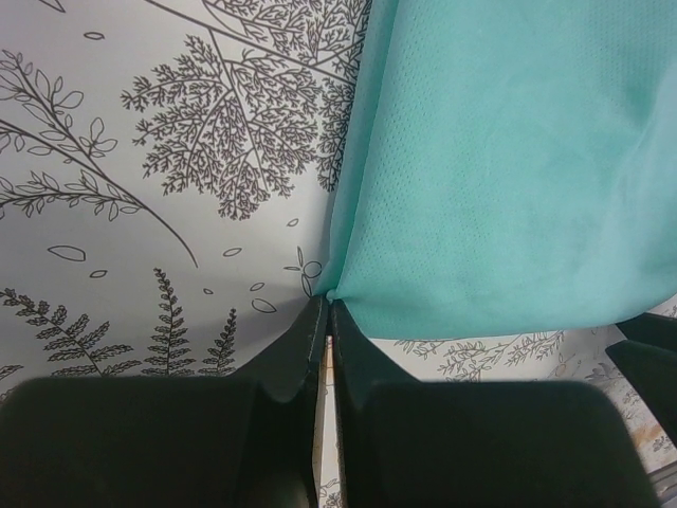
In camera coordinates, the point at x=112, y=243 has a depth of 11.2cm.
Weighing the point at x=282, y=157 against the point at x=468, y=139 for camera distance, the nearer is the point at x=282, y=157.
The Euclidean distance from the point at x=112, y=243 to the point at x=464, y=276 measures 12.9cm.
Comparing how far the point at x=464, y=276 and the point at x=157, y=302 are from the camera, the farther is the point at x=464, y=276.
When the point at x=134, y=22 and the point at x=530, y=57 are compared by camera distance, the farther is the point at x=530, y=57.
